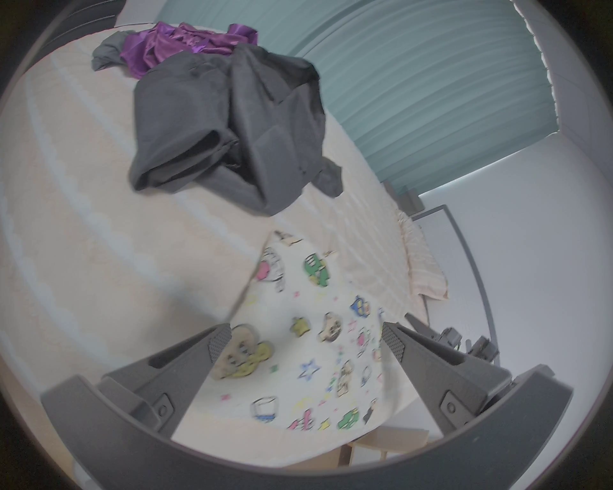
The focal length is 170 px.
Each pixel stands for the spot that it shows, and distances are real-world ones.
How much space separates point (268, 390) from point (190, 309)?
9.6 centimetres

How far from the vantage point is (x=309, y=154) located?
0.896 ft

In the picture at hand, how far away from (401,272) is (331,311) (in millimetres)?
659

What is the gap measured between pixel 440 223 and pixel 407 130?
86.8cm

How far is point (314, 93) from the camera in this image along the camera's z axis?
0.26 m

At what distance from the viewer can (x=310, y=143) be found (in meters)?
0.27

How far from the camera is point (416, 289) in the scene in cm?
82.8

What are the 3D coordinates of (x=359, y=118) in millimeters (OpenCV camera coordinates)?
(442, -1056, 1131)

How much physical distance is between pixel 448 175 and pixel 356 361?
200.6 centimetres

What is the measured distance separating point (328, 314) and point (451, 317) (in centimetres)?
120.0

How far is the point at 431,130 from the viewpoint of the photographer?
1043 millimetres

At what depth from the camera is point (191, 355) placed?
54mm

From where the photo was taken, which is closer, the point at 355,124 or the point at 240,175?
the point at 240,175

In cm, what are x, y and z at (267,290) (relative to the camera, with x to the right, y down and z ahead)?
(-3.7, 4.3, 15.1)

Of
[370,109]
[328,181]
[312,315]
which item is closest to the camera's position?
[312,315]

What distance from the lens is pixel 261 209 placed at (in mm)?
198

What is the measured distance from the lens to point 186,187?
0.499 feet

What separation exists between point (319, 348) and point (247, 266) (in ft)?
0.40

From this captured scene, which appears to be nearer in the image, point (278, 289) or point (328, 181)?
point (278, 289)

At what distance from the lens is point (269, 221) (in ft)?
0.75

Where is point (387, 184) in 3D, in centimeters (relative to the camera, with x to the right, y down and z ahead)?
(86.9, -65.3, 159.5)

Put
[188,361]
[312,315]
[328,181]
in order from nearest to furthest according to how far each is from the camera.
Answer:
[188,361] → [312,315] → [328,181]

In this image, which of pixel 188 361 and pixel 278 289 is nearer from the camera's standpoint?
pixel 188 361
